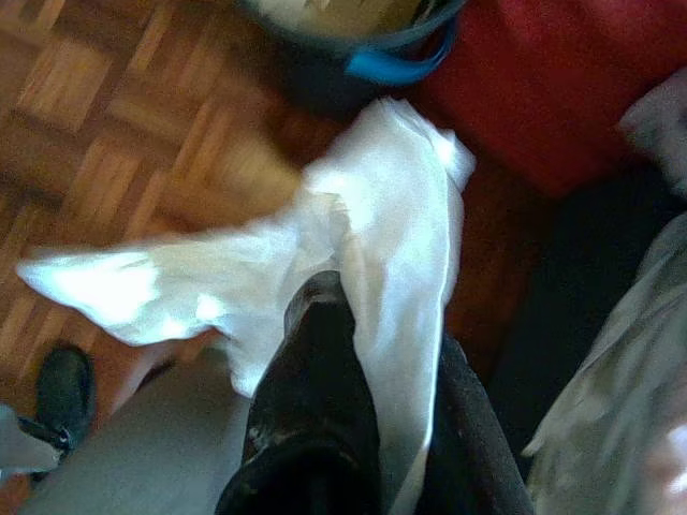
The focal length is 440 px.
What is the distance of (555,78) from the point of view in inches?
17.80

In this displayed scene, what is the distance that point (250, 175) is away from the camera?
2.132ft

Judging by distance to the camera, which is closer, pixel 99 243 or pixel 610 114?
pixel 610 114

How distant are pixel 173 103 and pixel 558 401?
2.076 ft

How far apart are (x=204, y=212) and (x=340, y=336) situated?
2.050ft

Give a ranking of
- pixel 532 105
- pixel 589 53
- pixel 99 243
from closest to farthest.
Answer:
pixel 589 53, pixel 532 105, pixel 99 243

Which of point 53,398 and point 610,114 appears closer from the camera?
point 610,114

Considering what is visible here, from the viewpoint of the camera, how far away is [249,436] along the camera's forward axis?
0.203 feet

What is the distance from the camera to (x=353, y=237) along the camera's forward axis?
0.246 ft

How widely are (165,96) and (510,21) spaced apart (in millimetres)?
477

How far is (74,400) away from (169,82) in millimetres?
462

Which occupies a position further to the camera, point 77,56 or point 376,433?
point 77,56

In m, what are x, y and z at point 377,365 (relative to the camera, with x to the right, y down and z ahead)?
(0.005, 0.016, 0.060)

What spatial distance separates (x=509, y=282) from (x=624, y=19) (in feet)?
1.762

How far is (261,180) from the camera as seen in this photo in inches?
25.63

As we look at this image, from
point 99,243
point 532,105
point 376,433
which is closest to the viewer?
point 376,433

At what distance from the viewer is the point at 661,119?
417mm

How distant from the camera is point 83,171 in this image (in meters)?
0.629

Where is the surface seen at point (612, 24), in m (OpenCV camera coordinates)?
(0.231, -0.197, 0.373)

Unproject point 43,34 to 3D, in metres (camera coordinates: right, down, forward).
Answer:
(-0.433, -0.315, 0.626)

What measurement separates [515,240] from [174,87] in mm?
642

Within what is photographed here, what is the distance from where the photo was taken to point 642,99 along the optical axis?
0.419 metres

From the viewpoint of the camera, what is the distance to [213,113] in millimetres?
642
